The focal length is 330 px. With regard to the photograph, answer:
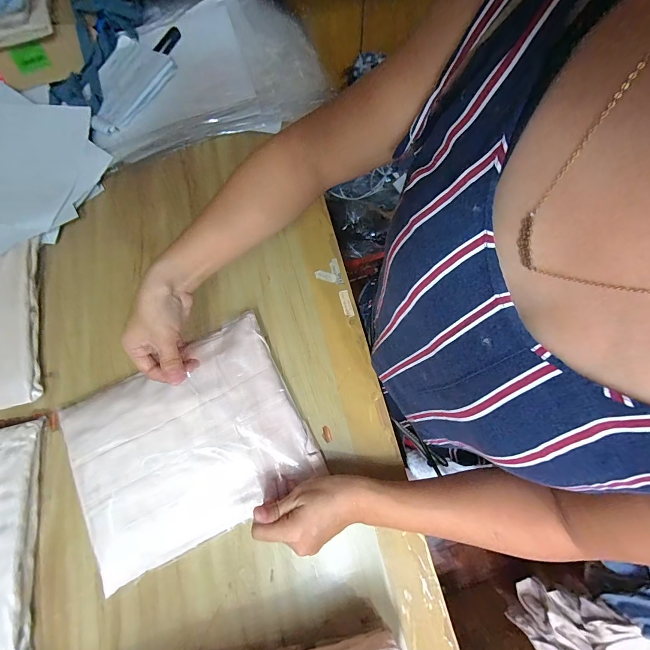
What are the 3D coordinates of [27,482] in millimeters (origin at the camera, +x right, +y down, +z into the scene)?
(-327, 173, 368)

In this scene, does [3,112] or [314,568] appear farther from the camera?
[3,112]

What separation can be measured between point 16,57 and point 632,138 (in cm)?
78.7

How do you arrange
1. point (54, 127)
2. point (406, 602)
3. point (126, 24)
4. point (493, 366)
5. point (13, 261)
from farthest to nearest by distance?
point (126, 24) > point (54, 127) > point (13, 261) > point (406, 602) > point (493, 366)

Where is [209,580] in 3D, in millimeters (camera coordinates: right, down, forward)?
(-124, 275, 359)

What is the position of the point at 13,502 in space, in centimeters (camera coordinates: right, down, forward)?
(-33.5, 19.0, 36.0)

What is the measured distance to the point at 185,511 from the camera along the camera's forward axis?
35.1 centimetres

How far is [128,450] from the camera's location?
362mm

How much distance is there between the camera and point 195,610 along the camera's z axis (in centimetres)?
35.0

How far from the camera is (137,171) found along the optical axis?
49.2 cm

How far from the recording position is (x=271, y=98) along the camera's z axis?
498 millimetres

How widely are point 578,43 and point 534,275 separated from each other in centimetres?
10.4

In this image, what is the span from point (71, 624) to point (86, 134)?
0.618 meters

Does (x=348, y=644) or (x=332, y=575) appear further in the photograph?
(x=332, y=575)

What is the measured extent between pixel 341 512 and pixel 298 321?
8.90 inches

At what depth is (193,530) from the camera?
353 mm

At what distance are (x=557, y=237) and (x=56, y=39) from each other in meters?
0.734

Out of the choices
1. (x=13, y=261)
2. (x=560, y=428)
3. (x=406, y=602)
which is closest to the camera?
(x=560, y=428)

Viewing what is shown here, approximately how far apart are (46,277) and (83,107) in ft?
0.859

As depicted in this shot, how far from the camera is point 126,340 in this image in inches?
12.39

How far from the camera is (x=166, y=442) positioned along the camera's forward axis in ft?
1.197

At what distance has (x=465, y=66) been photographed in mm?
192
